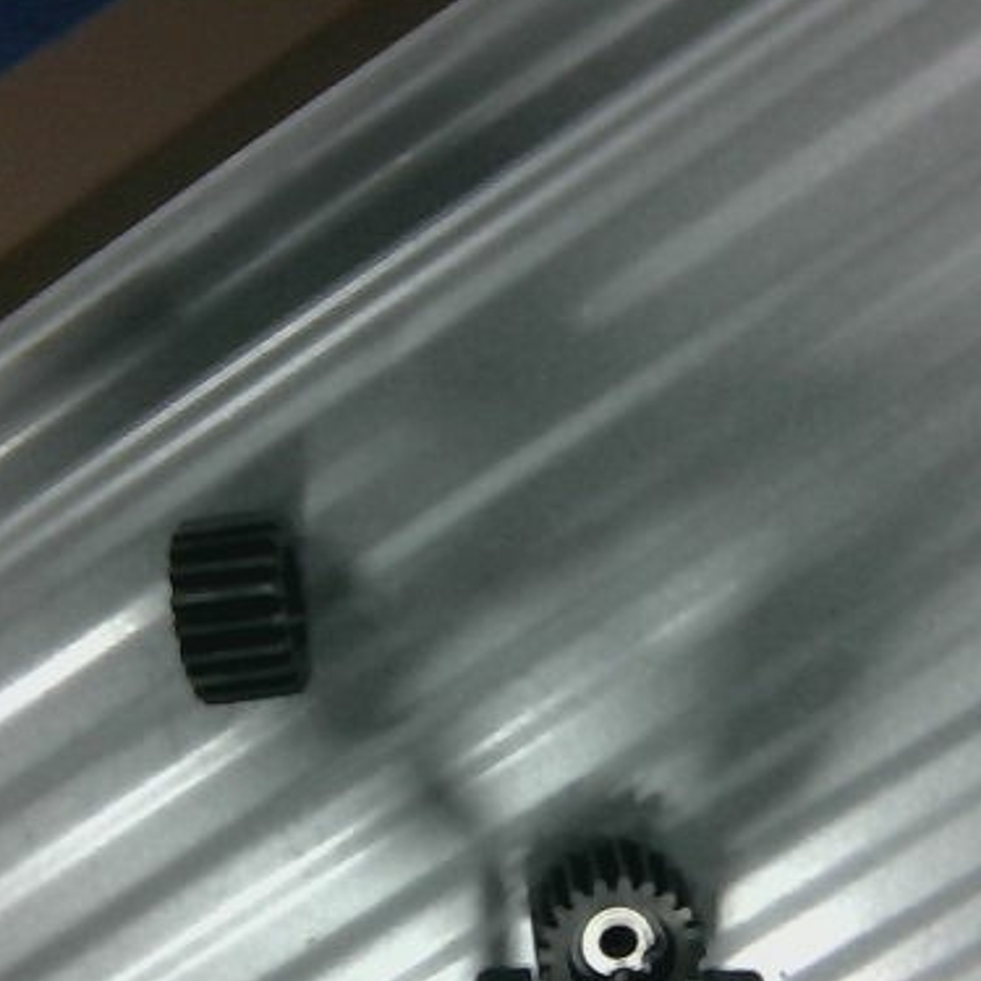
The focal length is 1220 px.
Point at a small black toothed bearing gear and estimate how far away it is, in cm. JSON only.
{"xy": [239, 597], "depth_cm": 13.4}
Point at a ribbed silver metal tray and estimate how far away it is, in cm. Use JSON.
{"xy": [791, 406], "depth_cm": 15.0}
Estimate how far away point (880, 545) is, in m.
0.155
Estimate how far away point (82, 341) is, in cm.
14.5
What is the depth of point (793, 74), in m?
0.142
